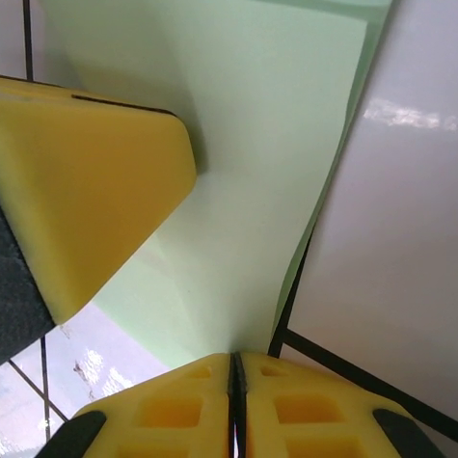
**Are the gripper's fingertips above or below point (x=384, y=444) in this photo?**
above

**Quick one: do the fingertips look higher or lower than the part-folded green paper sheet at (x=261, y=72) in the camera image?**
lower

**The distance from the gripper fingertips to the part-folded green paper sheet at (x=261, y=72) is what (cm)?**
6.8

